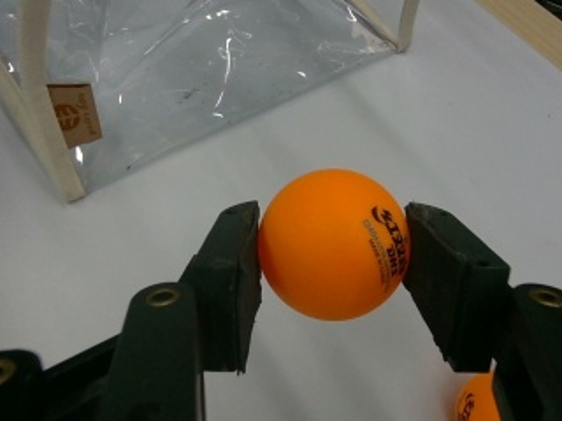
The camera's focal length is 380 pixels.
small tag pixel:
<72, 113>
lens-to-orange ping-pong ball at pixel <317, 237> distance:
0.073 m
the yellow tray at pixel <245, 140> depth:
Not in view
